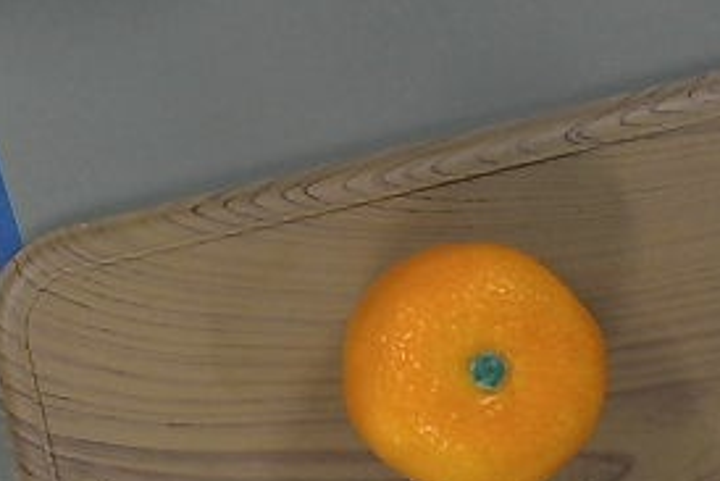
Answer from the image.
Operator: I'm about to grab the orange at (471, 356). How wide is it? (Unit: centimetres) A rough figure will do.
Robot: Somewhere near 7 cm.
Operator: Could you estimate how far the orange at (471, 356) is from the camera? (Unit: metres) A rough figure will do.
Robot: The orange at (471, 356) sits about 0.32 m away.
